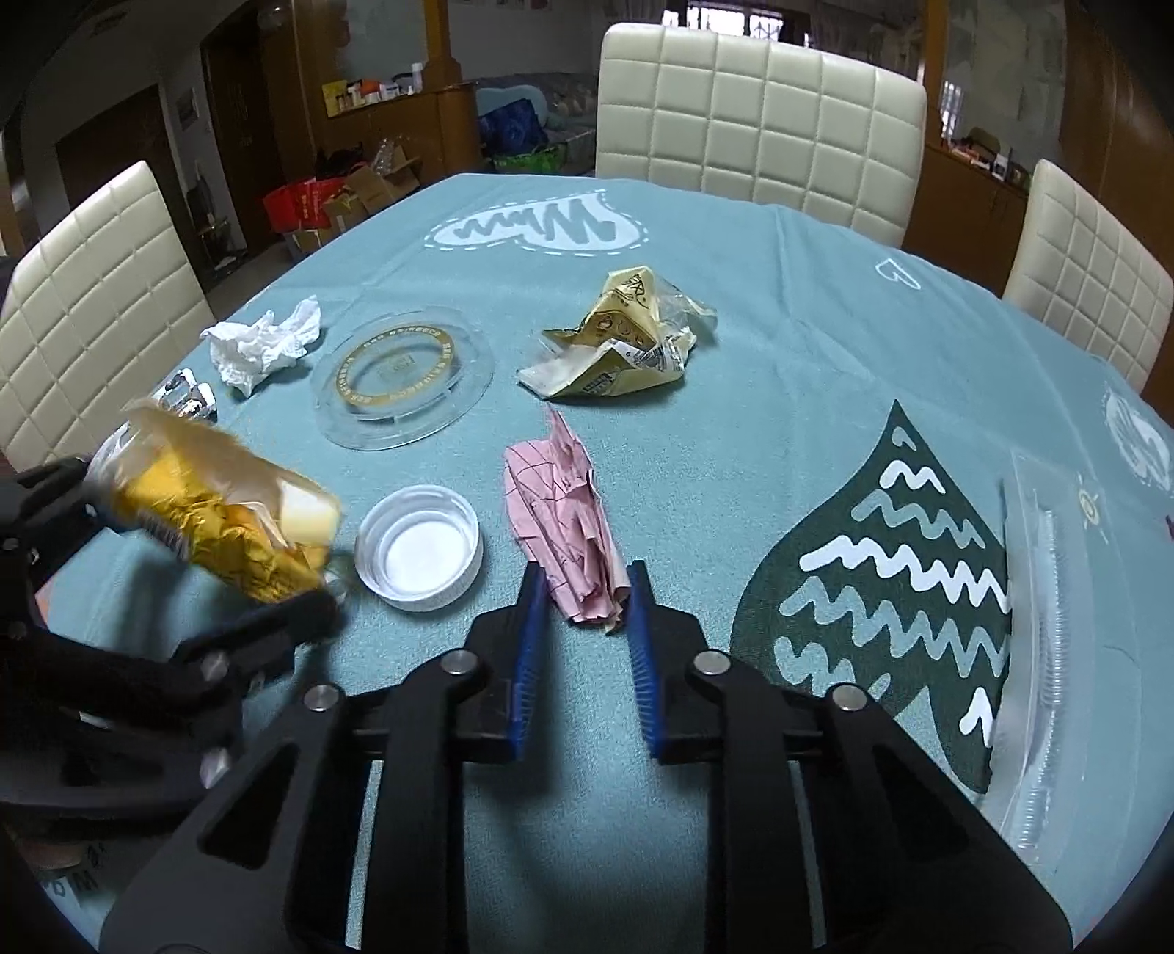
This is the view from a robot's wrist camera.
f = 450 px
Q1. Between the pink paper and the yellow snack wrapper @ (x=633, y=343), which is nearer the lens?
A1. pink paper

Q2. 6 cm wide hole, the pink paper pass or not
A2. yes

